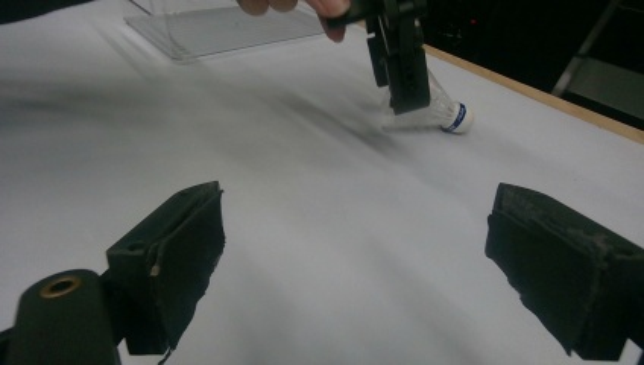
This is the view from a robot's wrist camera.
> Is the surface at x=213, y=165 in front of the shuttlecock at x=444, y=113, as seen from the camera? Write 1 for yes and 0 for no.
1
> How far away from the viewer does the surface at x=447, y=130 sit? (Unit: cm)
Around 30.0cm.
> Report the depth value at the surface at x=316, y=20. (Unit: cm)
50.3cm.
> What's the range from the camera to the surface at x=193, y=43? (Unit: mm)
I'd estimate 389mm.
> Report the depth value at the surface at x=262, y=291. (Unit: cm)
16.7cm, roughly.
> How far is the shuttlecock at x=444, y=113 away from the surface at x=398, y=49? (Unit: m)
I get 0.113m.
